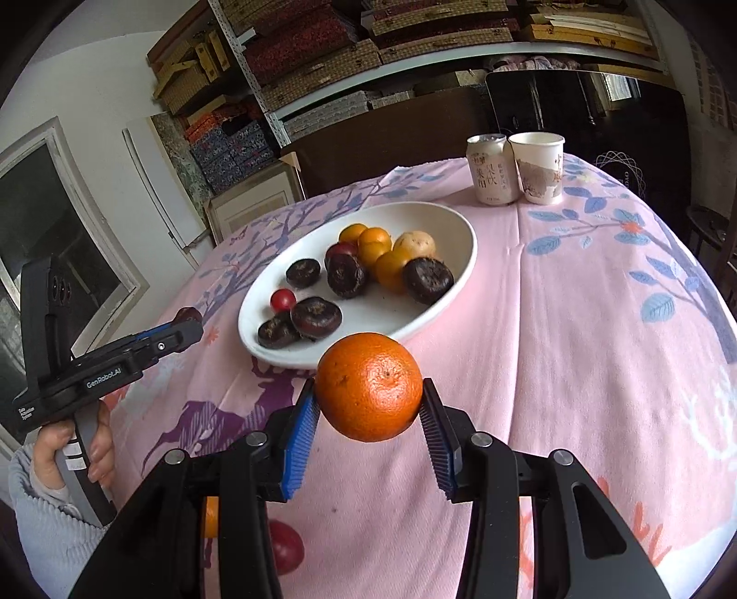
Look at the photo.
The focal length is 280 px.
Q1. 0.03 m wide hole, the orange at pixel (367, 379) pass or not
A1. No

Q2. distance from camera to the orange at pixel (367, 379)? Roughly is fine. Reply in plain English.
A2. It's about 0.10 m away.

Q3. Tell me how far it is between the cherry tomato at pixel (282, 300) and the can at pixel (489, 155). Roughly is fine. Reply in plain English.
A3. It comes to 0.30 m.

